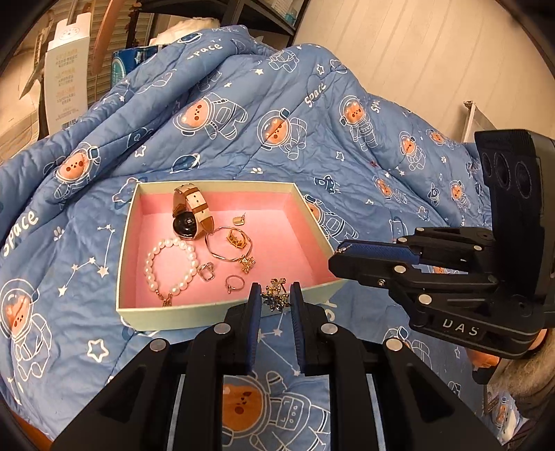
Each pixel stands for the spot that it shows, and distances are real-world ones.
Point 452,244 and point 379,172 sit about 42.5 centimetres from each other.
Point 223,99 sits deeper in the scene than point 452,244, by 15.8 centimetres.
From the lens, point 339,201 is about 36.3 centimetres away.
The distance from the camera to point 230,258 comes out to 22.7 centimetres.
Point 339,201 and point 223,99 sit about 26.0 centimetres from each other.
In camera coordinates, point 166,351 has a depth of 6.2 centimetres.
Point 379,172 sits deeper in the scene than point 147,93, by 26.3 centimetres.
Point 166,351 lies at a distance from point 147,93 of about 33.1 centimetres.
